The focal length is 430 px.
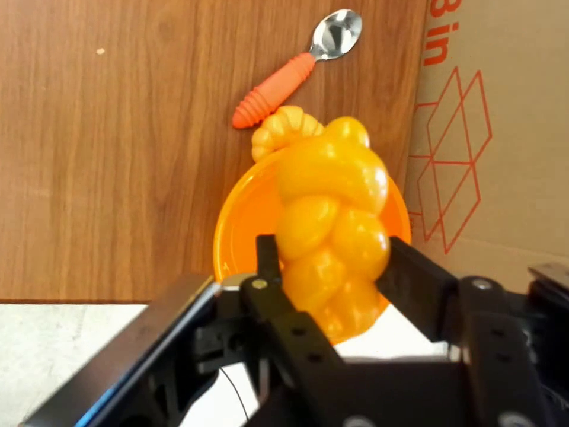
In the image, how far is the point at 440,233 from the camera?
1.267 feet

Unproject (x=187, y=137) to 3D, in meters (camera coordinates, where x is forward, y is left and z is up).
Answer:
(0.338, 0.076, 0.059)

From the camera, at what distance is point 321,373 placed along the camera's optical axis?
8.2 centimetres

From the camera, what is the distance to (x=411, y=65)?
1.281 feet

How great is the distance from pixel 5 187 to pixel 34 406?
0.98 meters

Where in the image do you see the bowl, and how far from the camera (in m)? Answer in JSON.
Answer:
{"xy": [237, 237], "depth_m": 0.335}

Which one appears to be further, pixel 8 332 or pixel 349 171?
pixel 8 332

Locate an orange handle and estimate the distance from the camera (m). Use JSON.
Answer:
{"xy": [273, 89], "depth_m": 0.337}

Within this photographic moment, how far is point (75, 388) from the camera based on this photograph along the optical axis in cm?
8.3

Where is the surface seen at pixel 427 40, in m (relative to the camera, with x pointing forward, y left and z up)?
(0.404, -0.130, 0.158)

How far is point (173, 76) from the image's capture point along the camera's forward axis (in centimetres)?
32.9

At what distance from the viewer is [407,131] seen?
1.308 feet

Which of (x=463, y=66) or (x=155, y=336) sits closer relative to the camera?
(x=155, y=336)

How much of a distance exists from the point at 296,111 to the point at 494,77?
0.16 meters

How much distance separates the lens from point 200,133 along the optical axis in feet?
1.12

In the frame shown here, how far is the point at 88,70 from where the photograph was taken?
0.31m

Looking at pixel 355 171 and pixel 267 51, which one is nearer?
pixel 355 171

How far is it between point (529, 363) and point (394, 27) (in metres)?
0.35

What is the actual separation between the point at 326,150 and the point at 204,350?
82 millimetres
